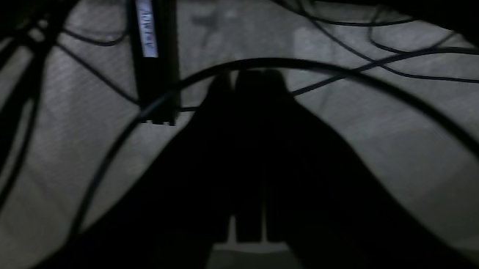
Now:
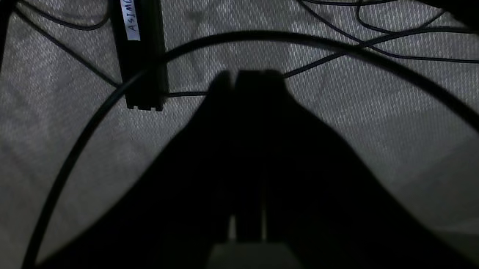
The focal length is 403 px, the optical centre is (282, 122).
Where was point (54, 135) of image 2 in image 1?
[67, 146]
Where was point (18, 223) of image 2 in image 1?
[27, 232]
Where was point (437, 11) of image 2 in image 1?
[448, 32]
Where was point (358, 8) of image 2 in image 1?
[370, 29]
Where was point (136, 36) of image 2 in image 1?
[153, 53]
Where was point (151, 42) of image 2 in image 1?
[167, 59]
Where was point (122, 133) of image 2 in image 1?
[135, 145]
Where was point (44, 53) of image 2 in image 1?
[62, 66]
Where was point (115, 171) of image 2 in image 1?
[126, 182]
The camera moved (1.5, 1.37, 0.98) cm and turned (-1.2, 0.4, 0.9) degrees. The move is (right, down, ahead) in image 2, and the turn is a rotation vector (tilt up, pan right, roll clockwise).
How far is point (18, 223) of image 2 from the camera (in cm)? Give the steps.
In image 1: (27, 232)
Lens distortion: small
Without the rotation = (27, 232) rotated by (1.2, -0.4, -0.9) degrees = (26, 227)
Shift in x = 26 - 18 = 8 px, too small to triangulate
Depth ~ 96.7 cm
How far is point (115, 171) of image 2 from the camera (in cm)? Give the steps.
In image 1: (126, 182)
Lens distortion: small
Without the rotation = (126, 182) rotated by (1.2, -0.4, -0.9) degrees = (124, 176)
Shift in x = 124 - 115 = 9 px, too small to triangulate
Depth ~ 85.5 cm
